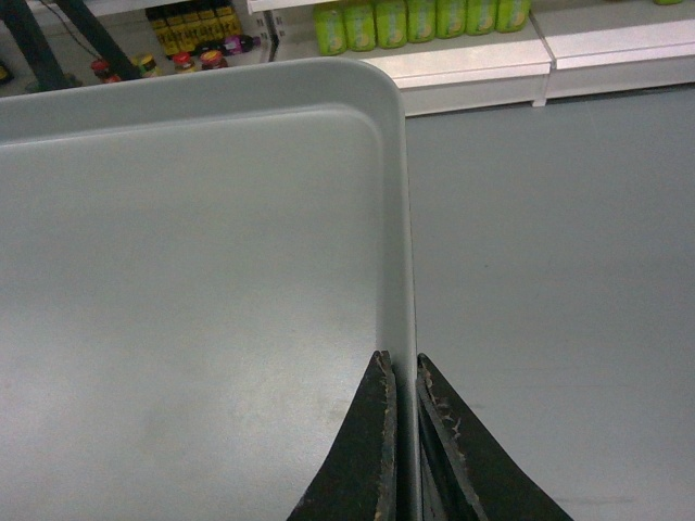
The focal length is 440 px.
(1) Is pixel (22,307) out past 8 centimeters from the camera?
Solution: yes
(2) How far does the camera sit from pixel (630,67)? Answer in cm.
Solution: ~132.1 centimeters
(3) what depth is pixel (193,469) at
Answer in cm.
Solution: ~9.8 centimeters
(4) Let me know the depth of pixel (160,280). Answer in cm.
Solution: ~12.8 centimeters
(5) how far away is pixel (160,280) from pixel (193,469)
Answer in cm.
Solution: ~5.6 centimeters
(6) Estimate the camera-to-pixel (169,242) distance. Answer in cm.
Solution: ~13.6 centimeters
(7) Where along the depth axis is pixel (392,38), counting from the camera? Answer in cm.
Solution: ~143.3 centimeters
